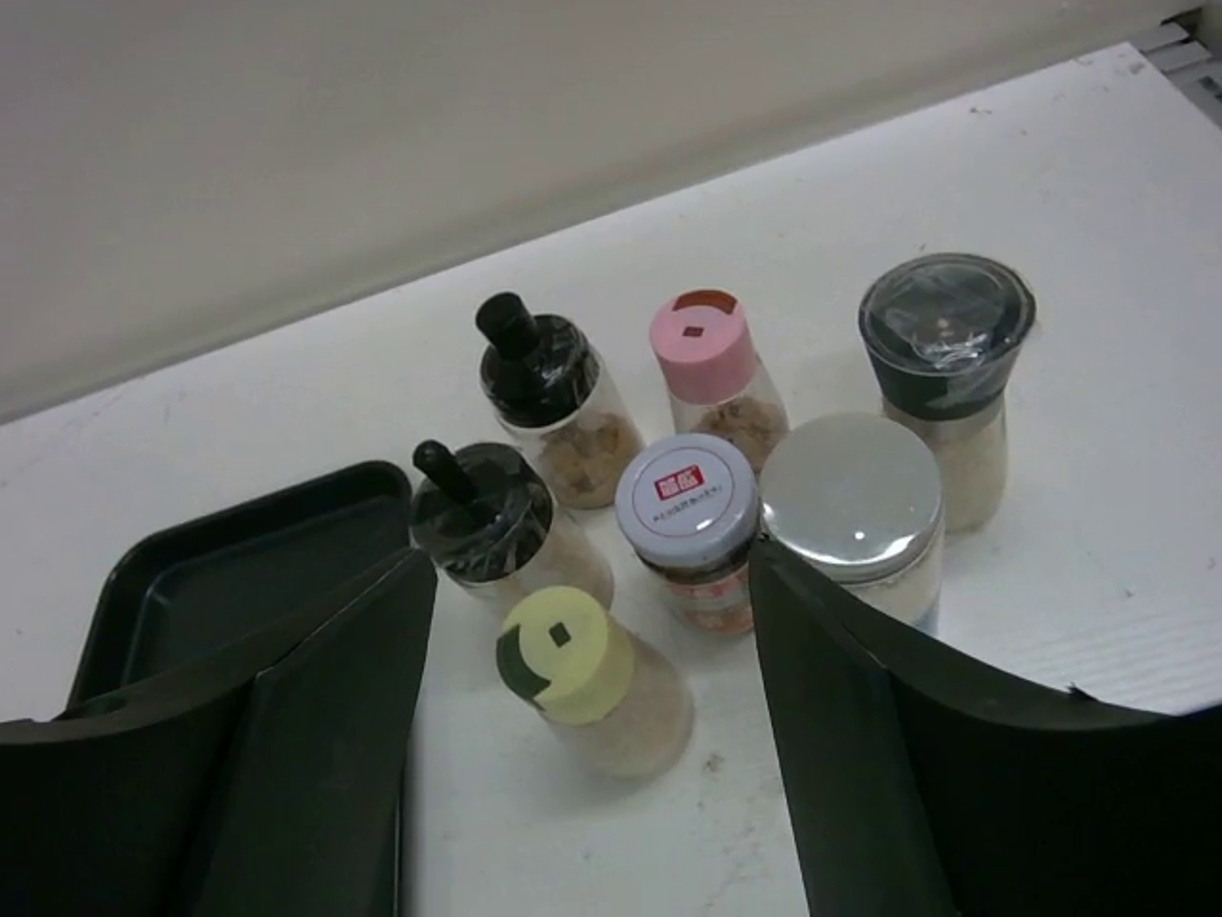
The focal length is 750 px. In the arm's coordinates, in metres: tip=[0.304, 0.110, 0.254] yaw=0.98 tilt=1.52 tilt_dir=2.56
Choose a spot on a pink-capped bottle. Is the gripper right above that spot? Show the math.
Pink-capped bottle: pixel (722, 392)
Where the gripper would land: (786, 815)
Gap right in the image: about 0.010 m (as if seen from straight overhead; perspective puts the point's pixel left of the landing spot)
Gap up in the image: about 0.169 m
Image right, in the arm's axes = (cos(yaw), sin(yaw)) = (cos(0.98), sin(0.98)) = (0.557, 0.830)
Image up, in the arm's axes = (-sin(yaw), cos(yaw)) = (-0.830, 0.557)
Move = gap right * image right + gap up * image up = 0.010 * (0.557, 0.830) + 0.169 * (-0.830, 0.557) = (-0.135, 0.102) m
Target = tip + move = (0.304, 0.110) + (-0.135, 0.102) = (0.169, 0.212) m
Distance to move = sqrt((-0.135)^2 + 0.102^2) = 0.169 m
Lined up (within 0.02 m)? 0.169 >= 0.02, so no
